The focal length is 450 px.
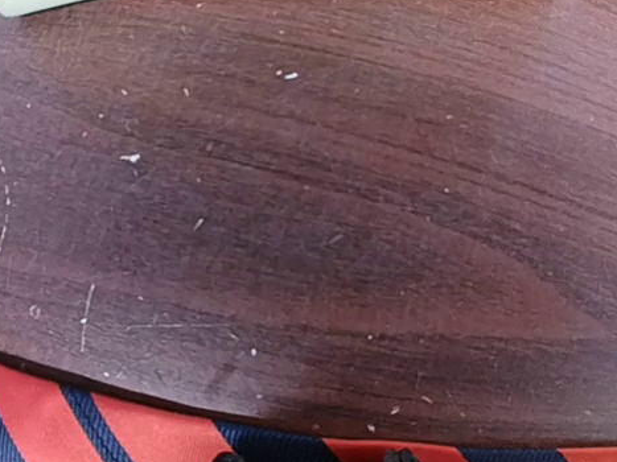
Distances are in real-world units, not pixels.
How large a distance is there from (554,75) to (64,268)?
0.147m

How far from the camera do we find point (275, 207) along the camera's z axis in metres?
0.108

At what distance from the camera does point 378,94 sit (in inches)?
4.39

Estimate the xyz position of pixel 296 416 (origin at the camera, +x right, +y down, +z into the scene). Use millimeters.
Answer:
(-3, 43, 99)

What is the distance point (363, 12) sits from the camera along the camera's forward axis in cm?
11.7

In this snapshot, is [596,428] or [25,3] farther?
[25,3]

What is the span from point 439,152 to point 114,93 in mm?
91

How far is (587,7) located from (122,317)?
0.548 feet

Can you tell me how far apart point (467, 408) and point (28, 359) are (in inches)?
4.56

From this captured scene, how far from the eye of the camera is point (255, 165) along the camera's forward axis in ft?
0.362

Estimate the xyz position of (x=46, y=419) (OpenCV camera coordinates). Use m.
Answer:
(-0.069, 0.049, 0.097)

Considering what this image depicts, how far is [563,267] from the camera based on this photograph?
10.1 cm

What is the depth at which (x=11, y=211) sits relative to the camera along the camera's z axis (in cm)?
11.3

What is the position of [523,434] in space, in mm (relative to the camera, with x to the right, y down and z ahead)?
(53, 50, 94)

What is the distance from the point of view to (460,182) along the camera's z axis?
0.106 m

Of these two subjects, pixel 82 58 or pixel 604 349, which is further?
pixel 82 58

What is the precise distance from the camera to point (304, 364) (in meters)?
0.101

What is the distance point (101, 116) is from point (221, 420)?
0.088 meters

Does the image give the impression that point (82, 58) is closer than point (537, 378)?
No

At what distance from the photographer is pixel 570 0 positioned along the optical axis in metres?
0.114

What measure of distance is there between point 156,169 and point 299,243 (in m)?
0.042
